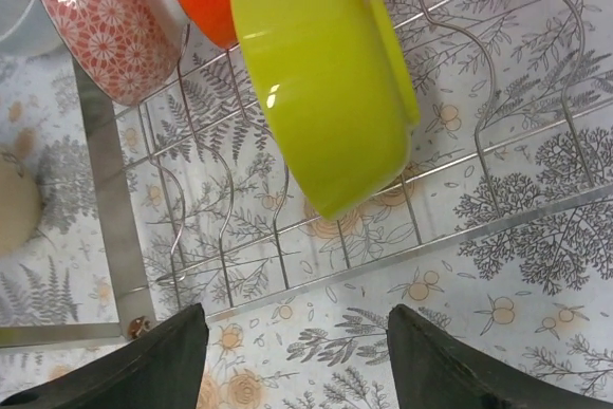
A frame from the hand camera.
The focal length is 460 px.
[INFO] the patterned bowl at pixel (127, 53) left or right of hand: Left.
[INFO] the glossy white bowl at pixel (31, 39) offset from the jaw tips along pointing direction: 0.294 m.
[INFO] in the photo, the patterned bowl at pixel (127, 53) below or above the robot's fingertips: Above.
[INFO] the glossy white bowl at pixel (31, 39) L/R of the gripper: Left.
